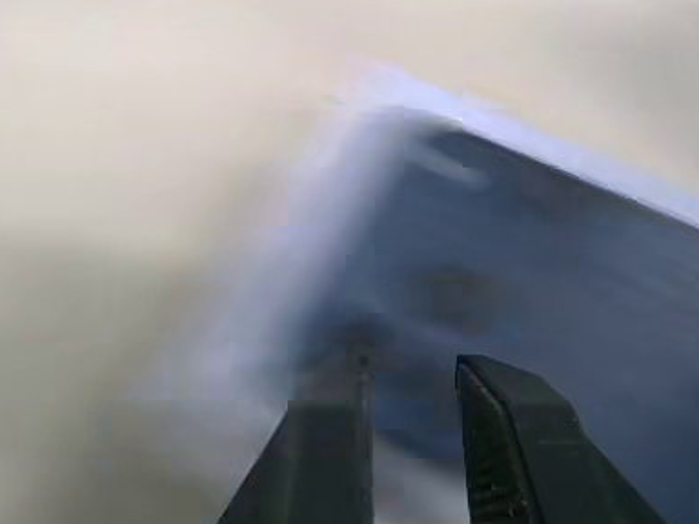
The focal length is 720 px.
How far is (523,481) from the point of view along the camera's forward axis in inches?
2.63

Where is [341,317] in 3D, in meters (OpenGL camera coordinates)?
(-0.001, -0.009, -0.116)

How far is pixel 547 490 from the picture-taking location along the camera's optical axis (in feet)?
0.213

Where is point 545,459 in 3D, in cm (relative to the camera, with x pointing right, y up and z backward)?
(1.9, -1.9, -6.8)

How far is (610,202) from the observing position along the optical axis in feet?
0.460

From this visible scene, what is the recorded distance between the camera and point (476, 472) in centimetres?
8.3

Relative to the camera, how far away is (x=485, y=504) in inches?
3.04

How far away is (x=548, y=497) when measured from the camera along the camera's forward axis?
0.211 feet

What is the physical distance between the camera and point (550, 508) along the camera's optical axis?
0.064 meters

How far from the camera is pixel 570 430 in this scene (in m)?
0.071

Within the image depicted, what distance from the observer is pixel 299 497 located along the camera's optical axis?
6.4 cm
